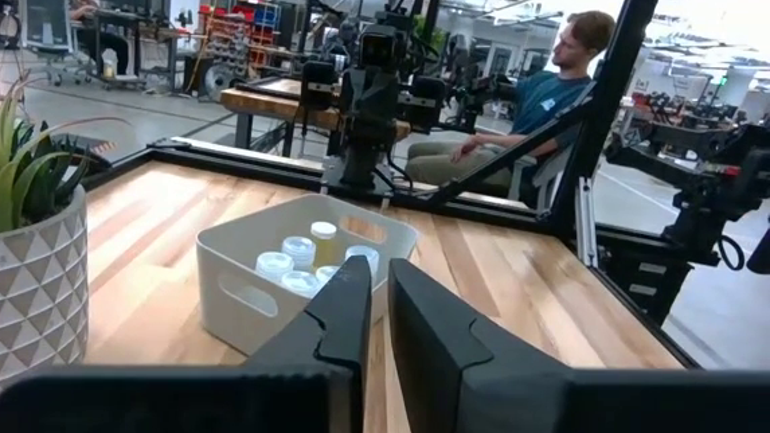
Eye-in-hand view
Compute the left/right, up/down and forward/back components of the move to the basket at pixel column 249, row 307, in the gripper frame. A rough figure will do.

In the end effector's own frame, reaching the basket at pixel column 249, row 307 takes a move of 8 centimeters to the left, 13 centimeters down and 18 centimeters forward.

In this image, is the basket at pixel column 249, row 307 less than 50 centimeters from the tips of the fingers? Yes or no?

Yes

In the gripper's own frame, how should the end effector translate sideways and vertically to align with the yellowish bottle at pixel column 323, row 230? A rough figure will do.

Move 3 centimeters to the left and 12 centimeters down.

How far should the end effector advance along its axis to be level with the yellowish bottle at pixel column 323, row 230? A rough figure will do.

I'd say 32 centimeters.

